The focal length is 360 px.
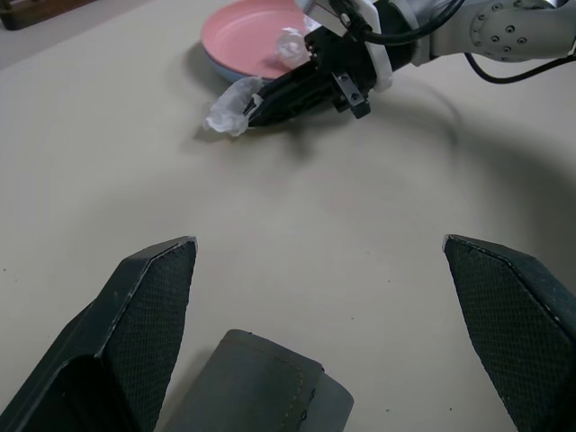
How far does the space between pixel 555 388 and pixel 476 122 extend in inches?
12.12

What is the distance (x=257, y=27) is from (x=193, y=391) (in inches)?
15.69

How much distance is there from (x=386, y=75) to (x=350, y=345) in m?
0.192

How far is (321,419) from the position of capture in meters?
0.155

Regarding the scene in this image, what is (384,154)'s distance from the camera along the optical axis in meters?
0.284

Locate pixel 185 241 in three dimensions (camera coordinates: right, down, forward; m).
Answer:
(-0.027, 0.006, 0.095)

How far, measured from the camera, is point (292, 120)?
31.2cm

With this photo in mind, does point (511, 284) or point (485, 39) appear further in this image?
point (485, 39)

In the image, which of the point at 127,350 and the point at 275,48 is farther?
the point at 275,48

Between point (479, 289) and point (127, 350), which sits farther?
point (479, 289)

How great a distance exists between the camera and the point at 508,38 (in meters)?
0.248

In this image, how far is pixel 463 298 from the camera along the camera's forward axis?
92 mm

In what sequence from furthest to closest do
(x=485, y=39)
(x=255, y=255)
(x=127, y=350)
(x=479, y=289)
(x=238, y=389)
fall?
(x=485, y=39) > (x=255, y=255) > (x=238, y=389) > (x=479, y=289) > (x=127, y=350)

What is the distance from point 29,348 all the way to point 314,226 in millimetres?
168

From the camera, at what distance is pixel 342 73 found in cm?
25.9

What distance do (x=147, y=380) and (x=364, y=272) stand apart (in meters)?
0.159

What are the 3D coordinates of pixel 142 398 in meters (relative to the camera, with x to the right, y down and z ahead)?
(-0.028, 0.034, 0.067)

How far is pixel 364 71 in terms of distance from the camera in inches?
10.29

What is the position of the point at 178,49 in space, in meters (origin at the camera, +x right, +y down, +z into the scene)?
(-0.124, -0.193, 0.400)

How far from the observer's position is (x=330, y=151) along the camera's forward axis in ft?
0.933

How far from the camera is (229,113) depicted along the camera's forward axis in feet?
0.935

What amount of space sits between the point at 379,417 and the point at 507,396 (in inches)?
3.96

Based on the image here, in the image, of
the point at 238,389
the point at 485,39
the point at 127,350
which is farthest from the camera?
the point at 485,39
